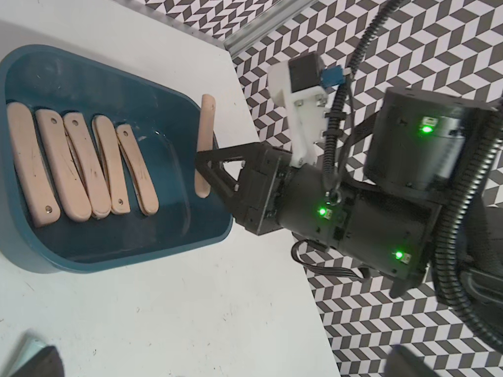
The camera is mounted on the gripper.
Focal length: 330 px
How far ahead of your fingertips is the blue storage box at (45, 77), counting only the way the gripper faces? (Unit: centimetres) 22.2 cm.
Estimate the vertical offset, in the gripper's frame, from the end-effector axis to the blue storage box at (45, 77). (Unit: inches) Up by 1.0 in.
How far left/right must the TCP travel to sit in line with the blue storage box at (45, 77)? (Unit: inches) Left by 5.5 in.
